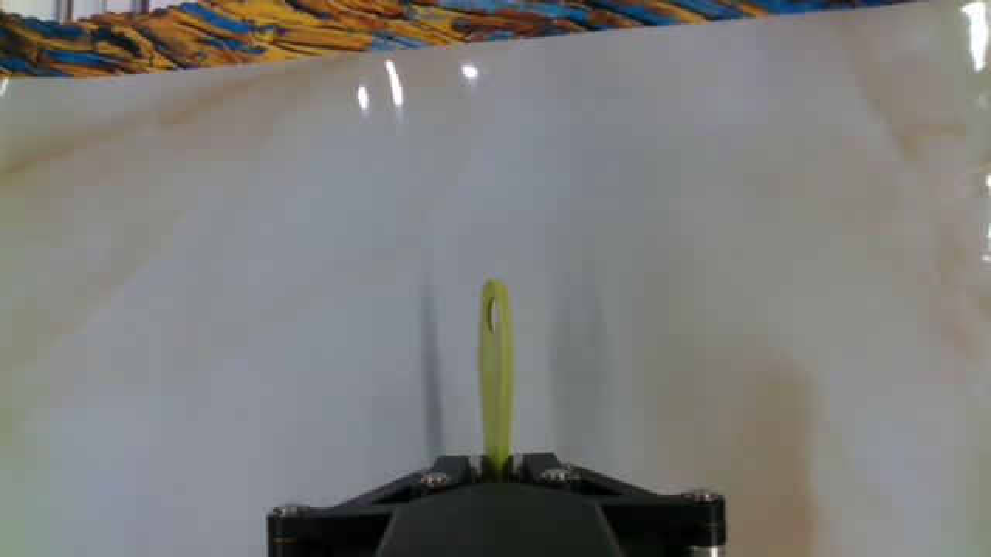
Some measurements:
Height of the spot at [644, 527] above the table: 7 inches
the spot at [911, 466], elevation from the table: 0 inches
